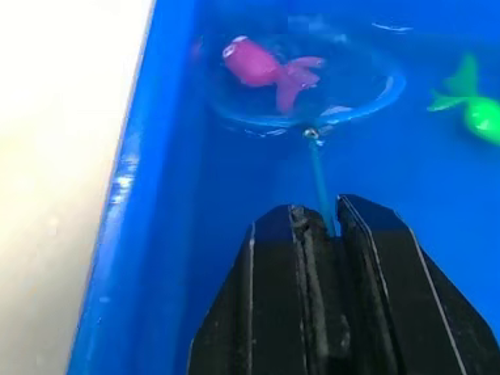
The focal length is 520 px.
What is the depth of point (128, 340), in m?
0.094
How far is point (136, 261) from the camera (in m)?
0.097
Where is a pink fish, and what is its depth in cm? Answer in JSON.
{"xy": [262, 67], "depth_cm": 18.9}
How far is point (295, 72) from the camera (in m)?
0.196
